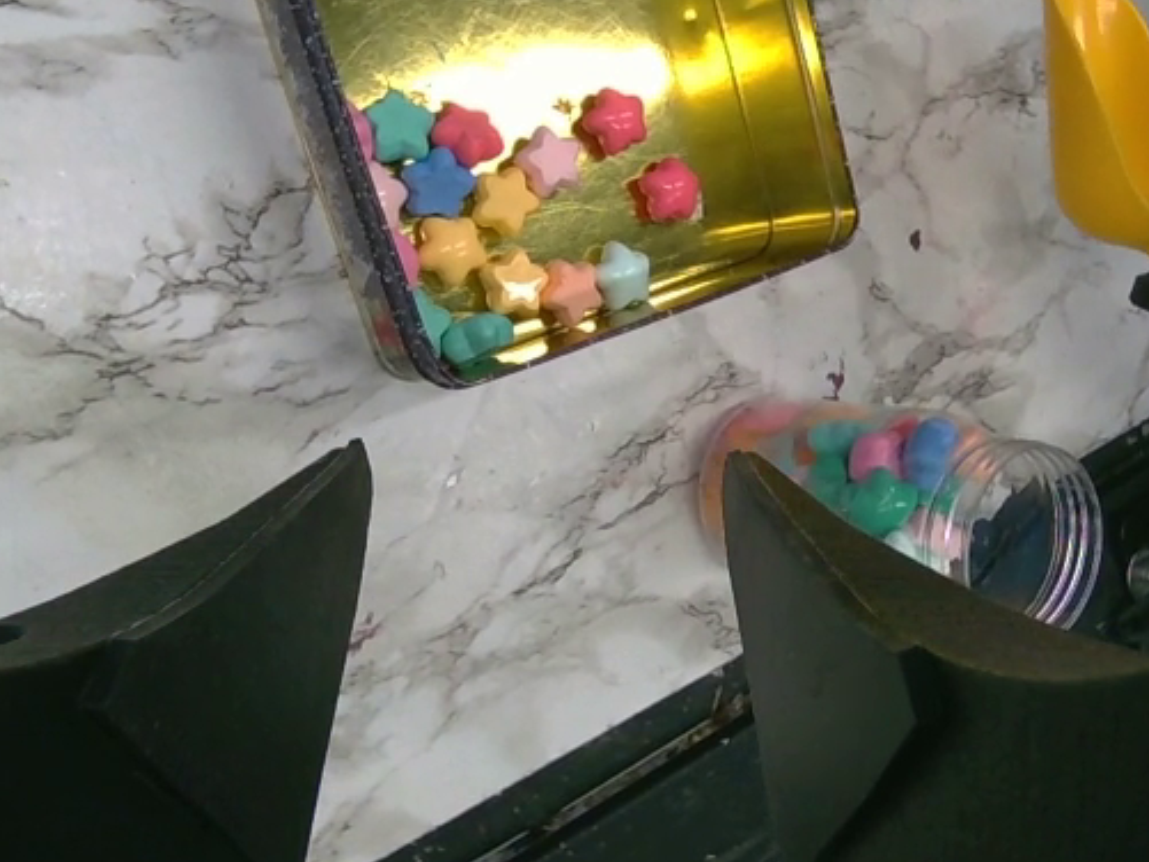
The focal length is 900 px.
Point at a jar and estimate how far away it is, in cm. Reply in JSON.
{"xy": [978, 505], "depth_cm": 27.4}
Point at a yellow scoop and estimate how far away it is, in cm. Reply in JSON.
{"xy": [1136, 184], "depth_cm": 32.7}
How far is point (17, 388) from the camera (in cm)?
25.0
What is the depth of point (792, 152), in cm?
33.3
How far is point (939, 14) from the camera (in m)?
0.416
